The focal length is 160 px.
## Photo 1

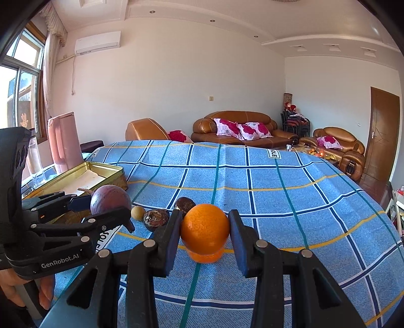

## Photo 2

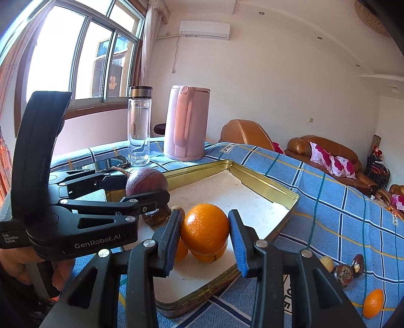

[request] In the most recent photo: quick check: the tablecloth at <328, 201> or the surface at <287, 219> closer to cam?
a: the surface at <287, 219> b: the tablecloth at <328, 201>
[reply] a
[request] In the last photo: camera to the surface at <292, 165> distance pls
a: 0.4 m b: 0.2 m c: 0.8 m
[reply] a
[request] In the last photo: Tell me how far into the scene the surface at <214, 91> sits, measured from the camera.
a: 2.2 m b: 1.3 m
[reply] a
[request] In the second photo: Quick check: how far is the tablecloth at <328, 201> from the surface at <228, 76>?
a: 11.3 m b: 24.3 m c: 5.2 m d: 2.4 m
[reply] d
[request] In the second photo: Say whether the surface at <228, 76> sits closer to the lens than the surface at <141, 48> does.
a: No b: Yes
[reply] a
